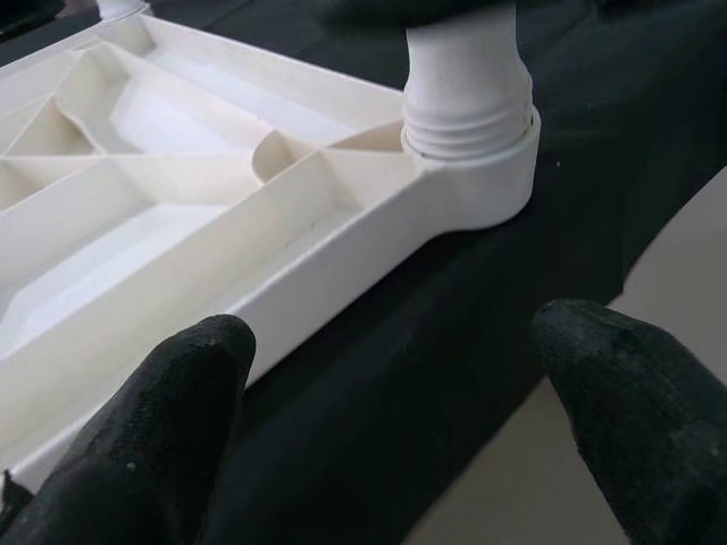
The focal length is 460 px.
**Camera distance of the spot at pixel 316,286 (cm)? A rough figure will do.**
Depth: 14 cm.

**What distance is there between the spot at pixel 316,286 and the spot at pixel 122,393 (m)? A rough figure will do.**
About 0.08 m apart.

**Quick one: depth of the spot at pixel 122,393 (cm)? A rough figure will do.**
That's 7 cm.

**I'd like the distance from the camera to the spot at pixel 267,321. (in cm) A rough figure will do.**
It's about 13 cm away.

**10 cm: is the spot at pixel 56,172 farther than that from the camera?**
yes

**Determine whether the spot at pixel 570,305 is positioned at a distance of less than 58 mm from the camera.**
no

